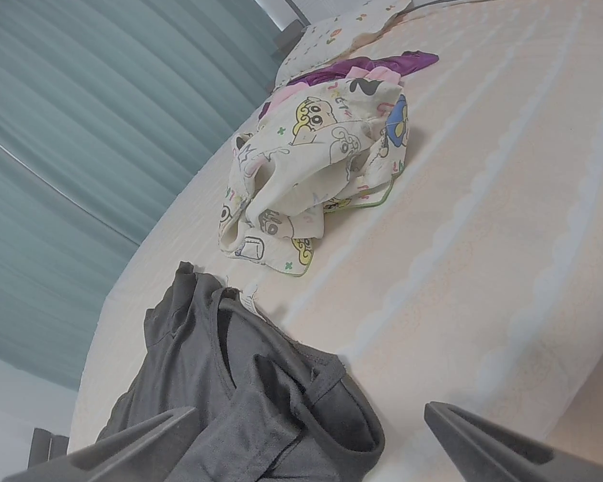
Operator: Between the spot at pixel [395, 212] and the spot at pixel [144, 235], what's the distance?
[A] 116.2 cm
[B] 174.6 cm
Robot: [B]
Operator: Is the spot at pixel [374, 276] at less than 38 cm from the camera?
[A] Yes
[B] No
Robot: [A]
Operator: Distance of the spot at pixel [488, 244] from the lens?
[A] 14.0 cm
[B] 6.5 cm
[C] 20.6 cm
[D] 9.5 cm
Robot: [A]
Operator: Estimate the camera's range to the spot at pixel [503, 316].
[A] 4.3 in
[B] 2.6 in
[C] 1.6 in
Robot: [A]
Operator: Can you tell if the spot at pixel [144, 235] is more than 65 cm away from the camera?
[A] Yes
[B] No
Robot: [A]
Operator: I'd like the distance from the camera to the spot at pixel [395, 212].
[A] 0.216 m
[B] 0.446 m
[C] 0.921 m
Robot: [A]
